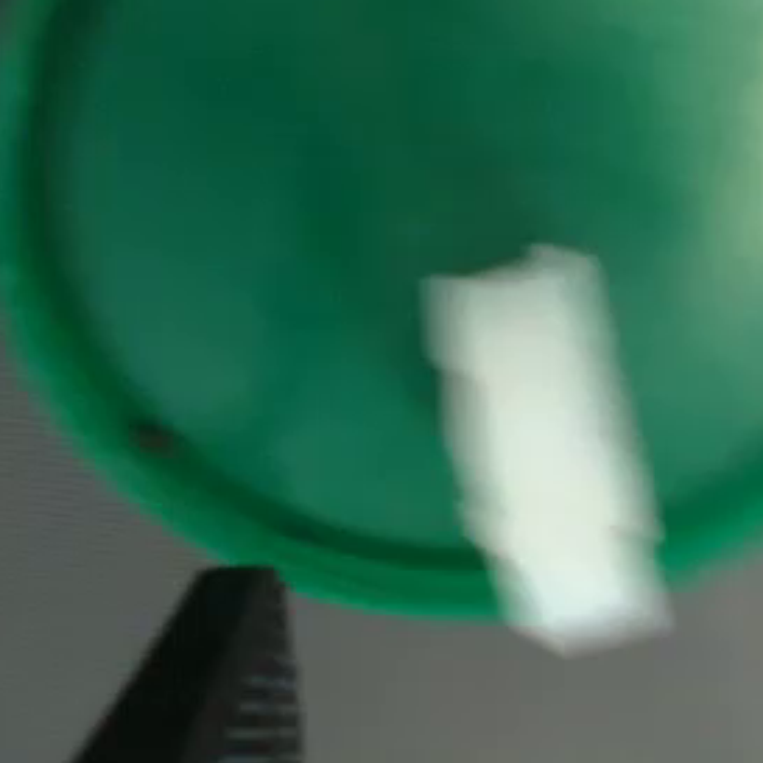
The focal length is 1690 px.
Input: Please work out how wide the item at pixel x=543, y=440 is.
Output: approx. 18 mm
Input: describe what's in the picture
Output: A blurry close-up of a round green lid-like or dish-like object with a white blocky piece lying across its rim, on a grey surface, with a black ridged gripper finger at the lower left.
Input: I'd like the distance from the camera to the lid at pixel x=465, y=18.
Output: approx. 147 mm
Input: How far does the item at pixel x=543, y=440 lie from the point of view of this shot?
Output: approx. 157 mm
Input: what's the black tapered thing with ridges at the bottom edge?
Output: It looks like a finger of the gripper.
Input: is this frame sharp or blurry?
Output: It's blurry, with soft edges on the objects.
